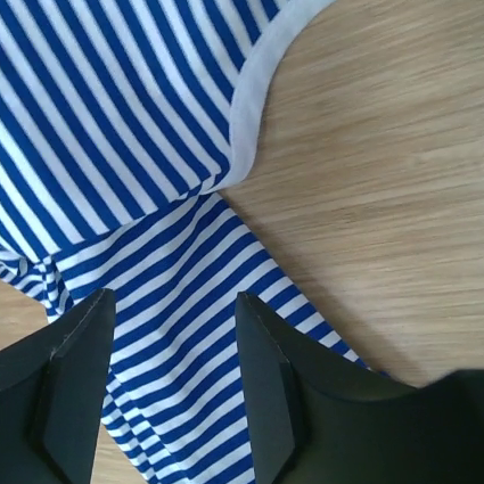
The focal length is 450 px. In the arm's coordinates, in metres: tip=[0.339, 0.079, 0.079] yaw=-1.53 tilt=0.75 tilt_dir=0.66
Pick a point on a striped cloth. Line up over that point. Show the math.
Striped cloth: at (108, 89)
Spot straight below the gripper: (232, 255)
Error right in the picture ≈ -0.037 m
Error up in the picture ≈ 0.068 m
Picture right, in the arm's axes = (cos(yaw), sin(yaw)) = (cos(-1.53), sin(-1.53)) = (0.041, -0.999)
Picture up, in the arm's axes = (-sin(yaw), cos(yaw)) = (0.999, 0.041)
Move = error right × picture right + error up × picture up = -0.037 × (0.041, -0.999) + 0.068 × (0.999, 0.041) = (0.066, 0.040) m
New position = tip + move = (0.339, 0.079) + (0.066, 0.040) = (0.405, 0.119) m
Distance to move = √(0.066² + 0.040²) = 0.077 m
Lined up before the move (within 0.02 m)? 0.077 ≥ 0.02, so no
